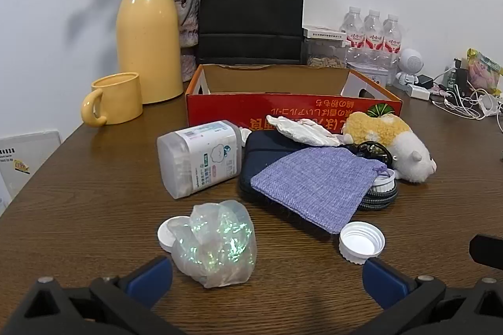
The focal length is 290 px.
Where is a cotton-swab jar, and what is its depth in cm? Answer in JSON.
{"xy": [199, 158], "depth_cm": 28.6}
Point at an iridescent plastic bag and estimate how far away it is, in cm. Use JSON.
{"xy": [215, 245], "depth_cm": 18.9}
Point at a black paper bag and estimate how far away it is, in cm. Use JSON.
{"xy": [252, 9], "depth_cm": 61.1}
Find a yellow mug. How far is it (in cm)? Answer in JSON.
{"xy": [114, 99], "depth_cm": 44.7}
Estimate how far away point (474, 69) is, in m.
0.769
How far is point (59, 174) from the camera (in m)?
0.335
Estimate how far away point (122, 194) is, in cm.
30.6
